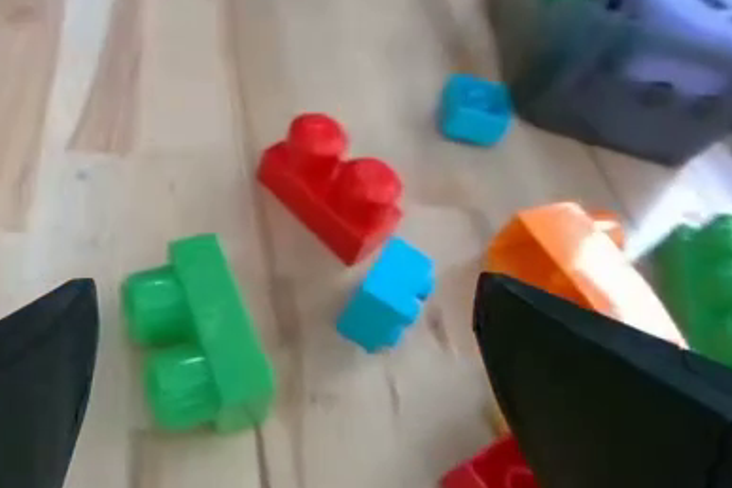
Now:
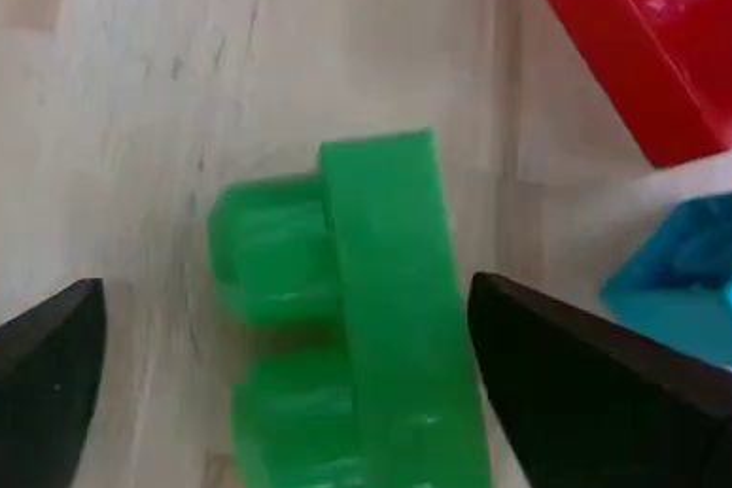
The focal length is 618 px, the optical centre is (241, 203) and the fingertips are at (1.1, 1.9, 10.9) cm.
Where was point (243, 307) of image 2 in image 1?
[140, 327]
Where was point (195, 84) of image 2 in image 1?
[103, 250]
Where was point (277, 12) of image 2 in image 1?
[142, 216]
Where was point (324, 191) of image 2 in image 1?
[173, 268]
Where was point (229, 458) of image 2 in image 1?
[144, 431]
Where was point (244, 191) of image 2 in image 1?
[135, 275]
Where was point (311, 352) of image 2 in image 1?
[178, 344]
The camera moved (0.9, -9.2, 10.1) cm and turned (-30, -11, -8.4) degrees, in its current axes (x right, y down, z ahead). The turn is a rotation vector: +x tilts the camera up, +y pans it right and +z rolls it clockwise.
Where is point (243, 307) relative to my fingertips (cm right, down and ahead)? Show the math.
In image 1: (140, 327)
Lens distortion: small
Corrected for the turn = (140, 327) rotated by (30, 11, 8.4) degrees = (268, -13)
Parallax in y = -13 - 307 = -320 px
Pixels from centre = -13 - 203 = -216 px
Depth = (focal length × move down - pixels from centre × move ahead) / parallax = (618 × (-9.2) - (-216) × 10.1) / (-320) = (-5685.6 - (-2181.6)) / (-320) = -3504 / (-320) = 10.9 cm
Right of the camera = (x - centre x) × depth / focal length = (243 - 241) × 10.9 / 618 = 0.0 cm
Down from the camera = (y - centre y) × depth / focal length = (307 - 203) × 10.9 / 618 = 1.8 cm
From the fingertips = (right, down, depth) - fingertips = (0.0, 1.8, 10.9) - (1.1, 1.9, 10.9) = (-1.1, -0.1, 0.0) cm
Between the fingers? yes
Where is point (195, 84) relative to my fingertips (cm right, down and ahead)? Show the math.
In image 1: (103, 250)
Lens distortion: small
Corrected for the turn = (103, 250) rotated by (30, 11, 8.4) degrees = (238, -105)
Parallax in y = -105 - 84 = -189 px
Pixels from centre = -105 - 203 = -308 px
Depth = (focal length × move down - pixels from centre × move ahead) / parallax = (618 × (-9.2) - (-308) × 10.1) / (-189) = (-5685.6 - (-3110.8)) / (-189) = -2574.8 / (-189) = 13.6 cm
Right of the camera = (x - centre x) × depth / focal length = (195 - 241) × 13.6 / 618 = -1.0 cm
Down from the camera = (y - centre y) × depth / focal length = (84 - 203) × 13.6 / 618 = -2.6 cm
From the fingertips = (right, down, depth) - fingertips = (-1.0, -2.6, 13.6) - (1.1, 1.9, 10.9) = (-2.1, -4.5, 2.7) cm
Between the fingers? no
